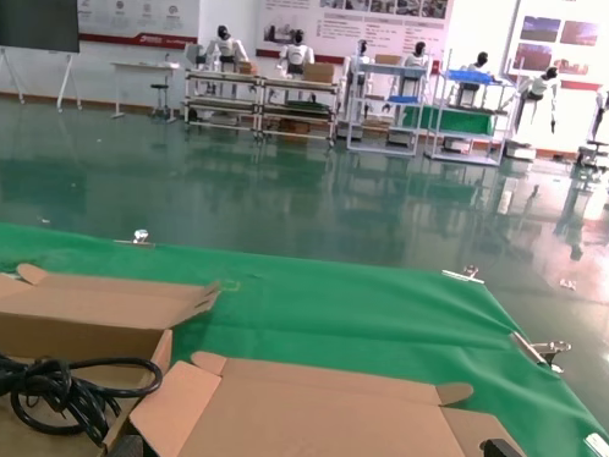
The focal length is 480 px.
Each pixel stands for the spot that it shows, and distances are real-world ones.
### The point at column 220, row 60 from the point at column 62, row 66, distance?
2.18m.

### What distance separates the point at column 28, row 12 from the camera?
5.81m.

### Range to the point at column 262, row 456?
0.35m.

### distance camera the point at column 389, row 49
6.13m.

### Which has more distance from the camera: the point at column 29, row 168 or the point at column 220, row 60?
The point at column 220, row 60.

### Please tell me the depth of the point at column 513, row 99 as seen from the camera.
5.78m.

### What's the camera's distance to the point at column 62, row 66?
6.15m.

